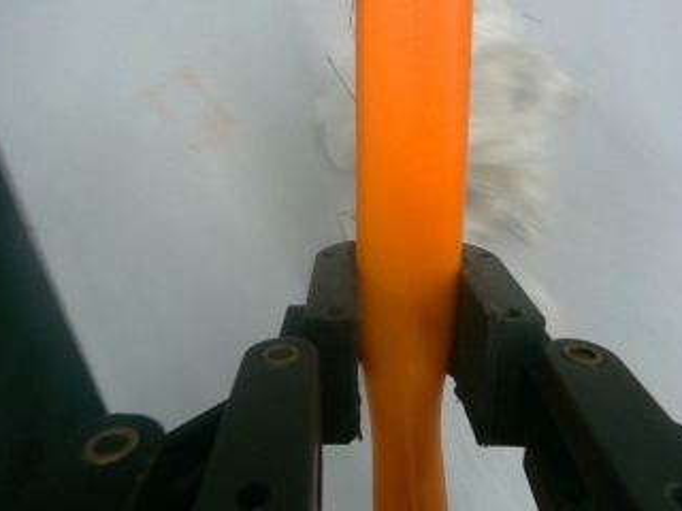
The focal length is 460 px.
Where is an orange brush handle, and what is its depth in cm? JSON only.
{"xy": [414, 35], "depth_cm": 8.1}
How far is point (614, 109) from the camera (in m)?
0.21
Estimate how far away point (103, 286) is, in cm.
22.0
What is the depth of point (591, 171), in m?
0.21
